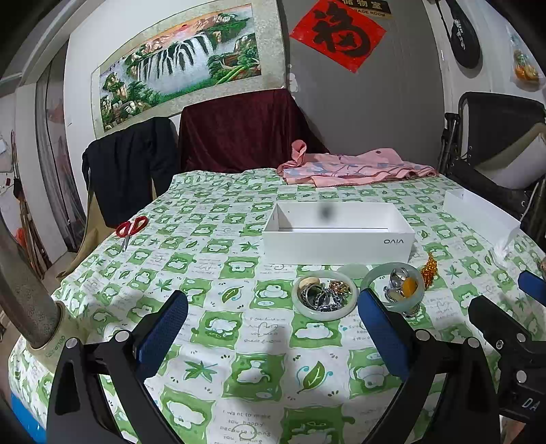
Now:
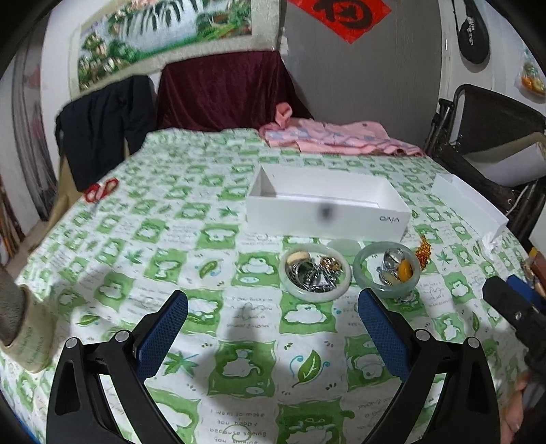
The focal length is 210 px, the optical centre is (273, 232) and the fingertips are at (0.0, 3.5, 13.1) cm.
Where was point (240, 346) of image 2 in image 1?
[254, 357]
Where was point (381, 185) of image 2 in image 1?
[390, 211]
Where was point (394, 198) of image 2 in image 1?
[400, 222]
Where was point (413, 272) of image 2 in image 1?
[417, 287]
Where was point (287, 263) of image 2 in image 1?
[299, 288]
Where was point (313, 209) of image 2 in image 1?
[324, 238]
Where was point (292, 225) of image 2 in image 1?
[306, 255]
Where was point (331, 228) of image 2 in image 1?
[341, 254]
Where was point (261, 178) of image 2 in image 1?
[278, 215]
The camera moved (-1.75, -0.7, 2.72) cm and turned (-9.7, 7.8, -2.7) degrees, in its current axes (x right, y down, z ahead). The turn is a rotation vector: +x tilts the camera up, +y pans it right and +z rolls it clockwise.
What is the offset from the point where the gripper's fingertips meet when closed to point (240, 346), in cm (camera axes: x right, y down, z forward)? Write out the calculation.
Match in image 1: (254, 357)
Lens distortion: too large to triangulate
Estimated depth ≈ 13.6 cm
Right of the camera ≈ -2.5 cm
Down from the camera ≈ 8.3 cm
Offset = (right, down, depth) - fingertips = (-2.5, 8.3, 13.6) - (0.0, 3.5, 13.1) = (-2.5, 4.8, 0.5) cm
Between the fingers? no
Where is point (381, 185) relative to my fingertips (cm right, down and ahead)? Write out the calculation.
Match in image 1: (390, 211)
Lens distortion: large, but it mostly cancels out here
With the camera's turn undone = (390, 211) rotated by (9.7, -7.8, 2.7) degrees = (359, 181)
Shift in x = 359 - 381 = -22 px
Pixels from centre = 359 - 273 = 86 px
Depth = (focal length × move right - pixels from centre × move ahead) / shift = (210 × (-1.75) - 86 × 2.72) / (-22) = (-367.5 - 233.92) / (-22) = -601.42 / (-22) = 27.3 cm
Right of the camera ≈ 15.7 cm
Down from the camera ≈ -6.8 cm
Offset = (right, down, depth) - fingertips = (15.7, -6.8, 27.3) - (0.0, 3.5, 13.1) = (15.7, -10.3, 14.2) cm
Between the fingers? no
